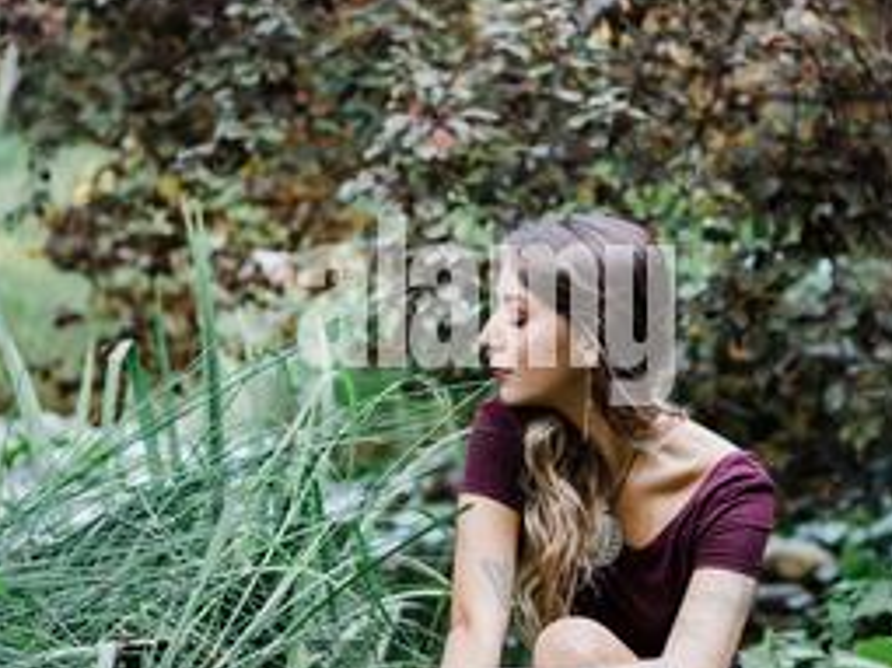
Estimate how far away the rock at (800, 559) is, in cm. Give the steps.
Opposite edges: (764, 555), (836, 566)
Actual size ≈ 19.4 cm
Size in the image = sqrt((836 - 764)^2 + (566 - 555)^2) = 73 px
Focal length ≈ 1970 px
Depth = focal length * actual size / size in the image = 1970 * 19.4 / 73 = 523.5 cm
